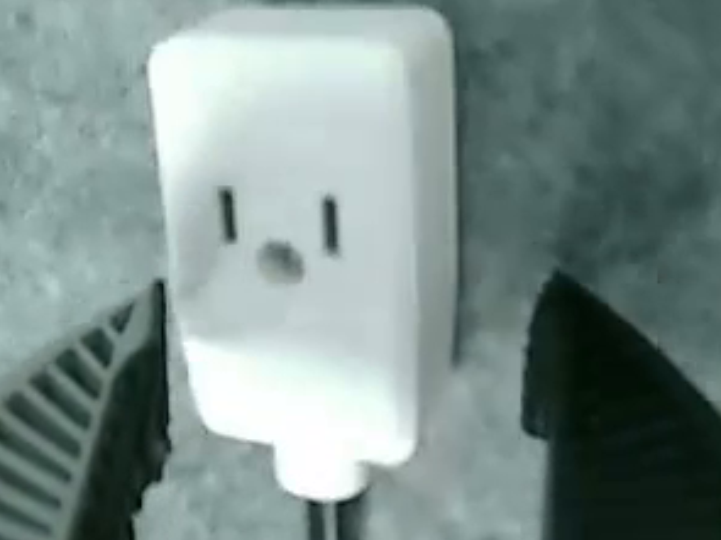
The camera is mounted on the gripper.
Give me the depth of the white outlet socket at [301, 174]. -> Maybe 13.3cm.
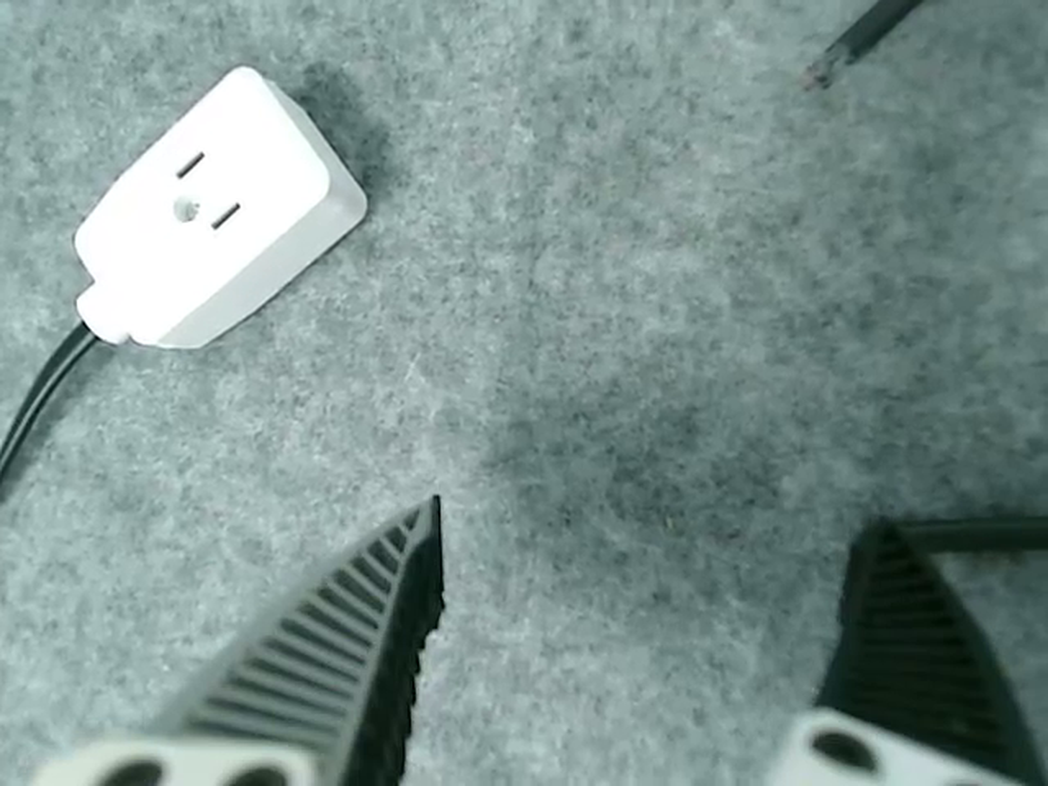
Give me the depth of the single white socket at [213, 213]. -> Maybe 10.8cm.
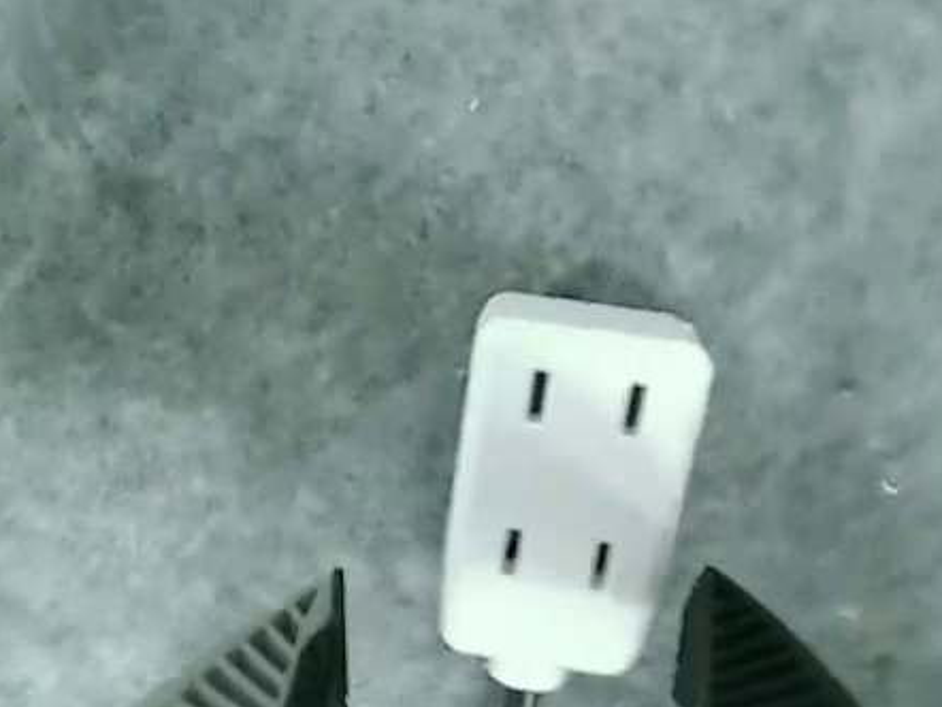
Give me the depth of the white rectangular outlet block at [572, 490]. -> Maybe 12.0cm.
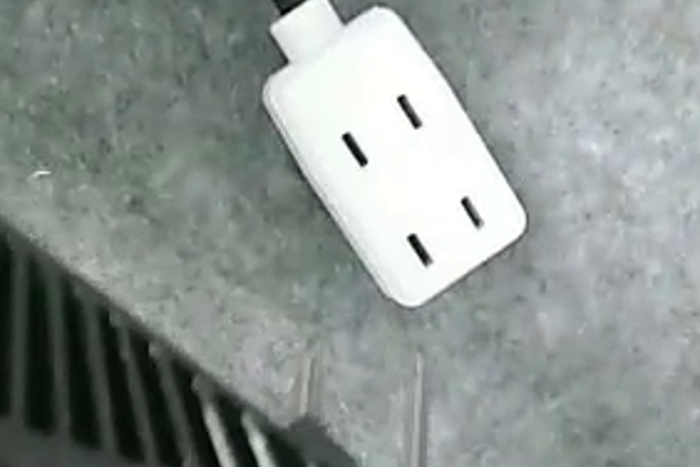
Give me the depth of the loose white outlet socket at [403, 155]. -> Maybe 21.7cm.
